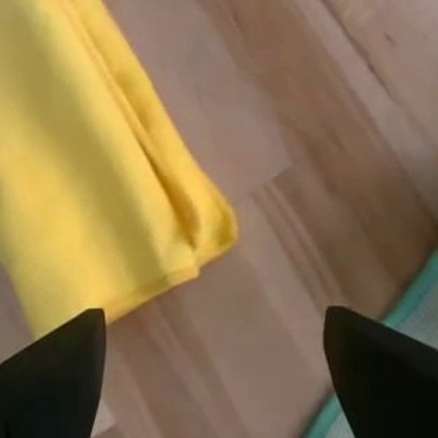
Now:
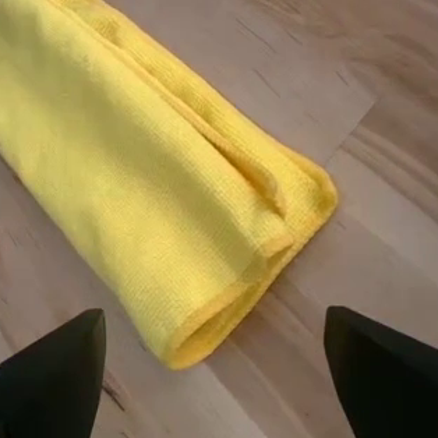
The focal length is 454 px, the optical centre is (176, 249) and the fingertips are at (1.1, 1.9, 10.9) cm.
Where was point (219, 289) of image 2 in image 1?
[116, 294]
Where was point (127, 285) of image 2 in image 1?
[23, 263]
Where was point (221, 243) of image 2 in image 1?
[130, 254]
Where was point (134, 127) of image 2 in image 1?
[72, 107]
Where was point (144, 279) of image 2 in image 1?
[43, 264]
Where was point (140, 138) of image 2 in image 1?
[74, 120]
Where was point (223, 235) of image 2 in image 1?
[136, 248]
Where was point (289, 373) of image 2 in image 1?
[151, 372]
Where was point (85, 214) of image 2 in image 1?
out of view
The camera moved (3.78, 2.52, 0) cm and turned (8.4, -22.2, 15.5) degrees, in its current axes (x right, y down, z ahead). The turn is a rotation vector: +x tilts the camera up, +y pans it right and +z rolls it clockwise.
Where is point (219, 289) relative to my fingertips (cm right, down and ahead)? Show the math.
In image 1: (116, 294)
Lens distortion: small
With the camera's turn undone = (116, 294) rotated by (-8.4, 22.2, -15.5) degrees = (319, 356)
Shift in x = 319 - 219 = 100 px
Pixels from centre = 319 - 176 = 143 px
Depth = (focal length * move right - pixels from centre * move ahead) / shift = (454 * 3.78 - 143 * 0) / 100 = (1716.12 - 0) / 100 = 1716.12 / 100 = 17.2 cm
Right of the camera = (x - centre x) * depth / focal length = (219 - 176) * 17.2 / 454 = 1.6 cm
Down from the camera = (y - centre y) * depth / focal length = (289 - 249) * 17.2 / 454 = 1.5 cm
From the fingertips = (right, down, depth) - fingertips = (1.6, 1.5, 17.2) - (1.1, 1.9, 10.9) = (0.5, -0.4, 6.3) cm
Would the fingertips close on that exact spot? no
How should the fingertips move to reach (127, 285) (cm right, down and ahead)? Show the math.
In image 1: (23, 263)
Lens distortion: small
With the camera's turn undone = (23, 263) rotated by (-8.4, 22.2, -15.5) degrees = (219, 344)
Shift in x = 219 - 127 = 92 px
Pixels from centre = 219 - 176 = 43 px
Depth = (focal length * move right - pixels from centre * move ahead) / shift = (454 * 3.78 - 43 * 0) / 92 = (1716.12 - 0) / 92 = 1716.12 / 92 = 18.7 cm
Right of the camera = (x - centre x) * depth / focal length = (127 - 176) * 18.7 / 454 = -2.0 cm
Down from the camera = (y - centre y) * depth / focal length = (285 - 249) * 18.7 / 454 = 1.5 cm
From the fingertips = (right, down, depth) - fingertips = (-2.0, 1.5, 18.7) - (1.1, 1.9, 10.9) = (-3.1, -0.4, 7.8) cm
Would the fingertips close on that exact spot? no
